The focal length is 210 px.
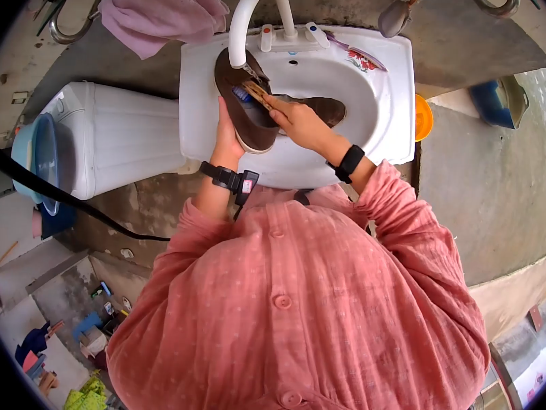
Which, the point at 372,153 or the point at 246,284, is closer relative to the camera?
the point at 246,284

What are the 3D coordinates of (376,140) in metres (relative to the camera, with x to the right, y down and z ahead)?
(0.243, -0.151, 0.436)

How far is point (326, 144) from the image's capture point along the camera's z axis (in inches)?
12.30

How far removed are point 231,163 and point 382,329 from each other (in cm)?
35.2

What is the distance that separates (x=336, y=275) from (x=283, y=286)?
0.052 meters

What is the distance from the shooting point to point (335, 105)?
1.656 ft

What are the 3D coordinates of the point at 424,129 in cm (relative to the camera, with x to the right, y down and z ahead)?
(84.1, -41.0, 88.9)

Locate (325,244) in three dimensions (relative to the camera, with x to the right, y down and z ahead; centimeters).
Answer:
(5.6, 4.3, 22.0)

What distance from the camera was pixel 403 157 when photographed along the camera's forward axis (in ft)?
1.423

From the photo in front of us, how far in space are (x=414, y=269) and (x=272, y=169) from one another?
388mm

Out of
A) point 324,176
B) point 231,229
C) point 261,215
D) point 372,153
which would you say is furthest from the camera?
point 324,176

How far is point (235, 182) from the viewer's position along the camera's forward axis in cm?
39.0

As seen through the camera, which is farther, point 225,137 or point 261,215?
point 225,137

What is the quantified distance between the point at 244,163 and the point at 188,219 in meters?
0.243

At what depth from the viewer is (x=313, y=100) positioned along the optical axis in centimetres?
53.7

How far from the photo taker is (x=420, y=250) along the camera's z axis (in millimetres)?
220

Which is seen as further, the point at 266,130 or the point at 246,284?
the point at 266,130

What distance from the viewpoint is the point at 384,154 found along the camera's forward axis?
1.450 feet

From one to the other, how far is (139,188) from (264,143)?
4.954 ft

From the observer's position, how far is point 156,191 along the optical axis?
1.434 m

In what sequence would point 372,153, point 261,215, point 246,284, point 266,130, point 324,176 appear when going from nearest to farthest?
point 246,284 < point 261,215 < point 266,130 < point 372,153 < point 324,176

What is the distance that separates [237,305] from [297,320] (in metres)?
0.058

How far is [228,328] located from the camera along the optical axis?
0.160 metres
